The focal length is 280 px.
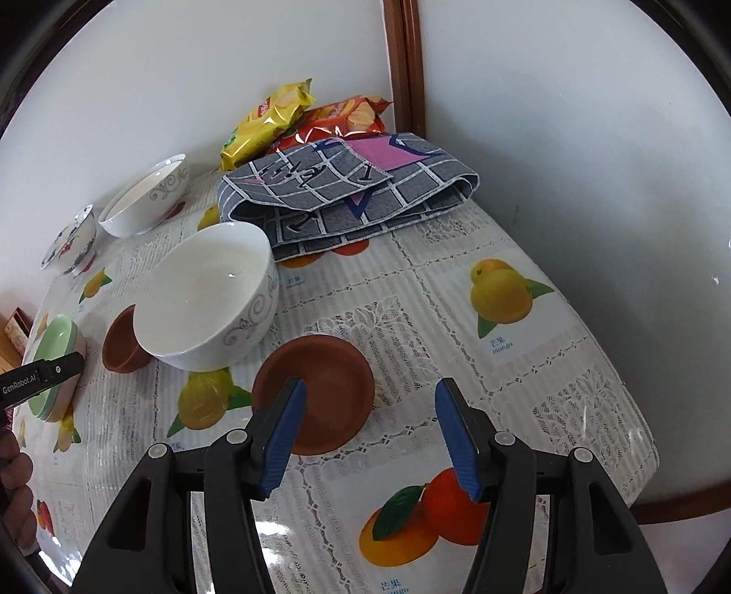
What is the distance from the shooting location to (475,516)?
0.120m

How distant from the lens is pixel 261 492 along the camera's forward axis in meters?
0.061

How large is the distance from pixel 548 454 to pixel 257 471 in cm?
8.7

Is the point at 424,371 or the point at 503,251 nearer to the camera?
the point at 424,371

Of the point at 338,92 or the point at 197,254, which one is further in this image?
the point at 338,92

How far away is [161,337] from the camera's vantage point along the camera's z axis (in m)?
0.161

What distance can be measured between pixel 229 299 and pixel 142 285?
0.176m

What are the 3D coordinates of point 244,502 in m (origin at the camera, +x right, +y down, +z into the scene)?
(-0.030, 0.045, 0.050)

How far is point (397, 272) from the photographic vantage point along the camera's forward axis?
0.230 m

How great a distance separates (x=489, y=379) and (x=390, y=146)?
0.275m

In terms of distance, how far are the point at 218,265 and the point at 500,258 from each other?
243mm

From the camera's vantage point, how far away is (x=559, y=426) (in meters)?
0.142

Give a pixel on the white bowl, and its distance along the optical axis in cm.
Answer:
(206, 302), 20.7 cm

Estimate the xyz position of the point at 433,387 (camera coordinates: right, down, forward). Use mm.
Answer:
(39, 48, 171)

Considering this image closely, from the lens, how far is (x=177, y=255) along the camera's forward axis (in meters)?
0.195

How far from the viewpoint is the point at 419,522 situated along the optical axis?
0.406 feet

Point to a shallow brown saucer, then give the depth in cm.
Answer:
(315, 392), 16.1 cm

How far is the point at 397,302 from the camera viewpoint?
0.212 metres

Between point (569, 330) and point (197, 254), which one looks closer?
point (569, 330)
